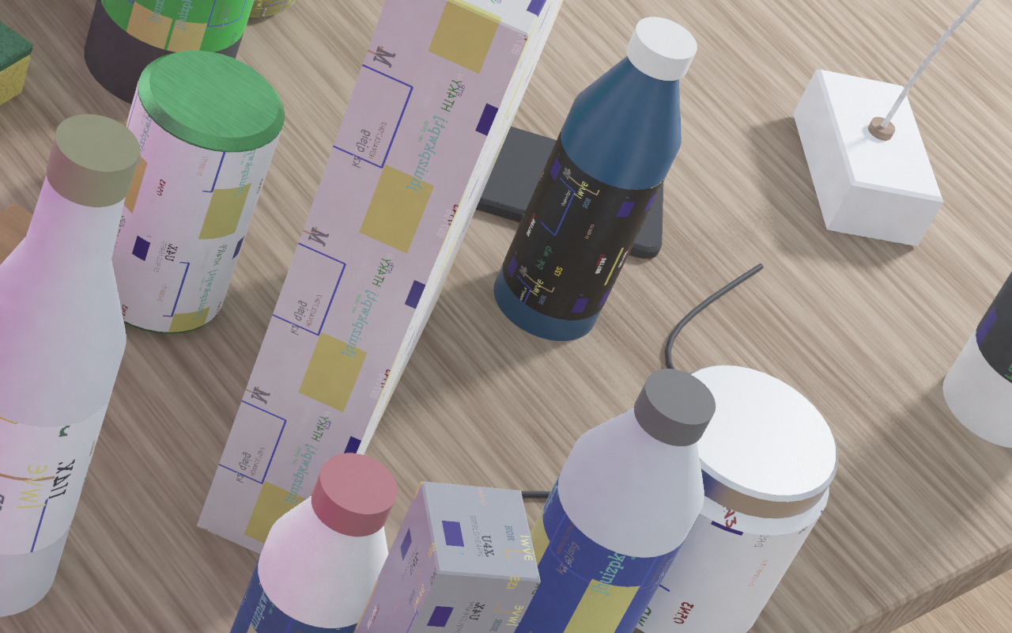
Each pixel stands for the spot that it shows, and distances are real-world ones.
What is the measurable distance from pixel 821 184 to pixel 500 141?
0.334m

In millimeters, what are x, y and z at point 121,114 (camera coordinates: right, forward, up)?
(-195, 1232, 102)

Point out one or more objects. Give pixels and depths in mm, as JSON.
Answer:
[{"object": "can", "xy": [191, 186], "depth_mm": 1064}]

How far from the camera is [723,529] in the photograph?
3.396ft

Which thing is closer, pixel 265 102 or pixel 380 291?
pixel 380 291

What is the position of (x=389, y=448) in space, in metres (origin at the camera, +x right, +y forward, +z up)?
(-0.054, 1.124, -0.061)

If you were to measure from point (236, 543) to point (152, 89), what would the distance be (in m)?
0.200

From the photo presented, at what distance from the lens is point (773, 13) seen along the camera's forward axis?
149.7 centimetres

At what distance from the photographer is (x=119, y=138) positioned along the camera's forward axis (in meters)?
0.860

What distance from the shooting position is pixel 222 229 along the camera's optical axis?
42.86 inches

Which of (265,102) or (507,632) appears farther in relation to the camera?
(265,102)

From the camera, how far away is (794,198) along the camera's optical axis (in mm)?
1366

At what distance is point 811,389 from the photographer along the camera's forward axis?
4.105ft

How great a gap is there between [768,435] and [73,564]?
0.988ft

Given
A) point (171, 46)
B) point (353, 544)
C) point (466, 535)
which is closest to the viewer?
point (466, 535)

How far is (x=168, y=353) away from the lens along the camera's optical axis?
112.2cm

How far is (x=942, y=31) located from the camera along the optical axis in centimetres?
154.5
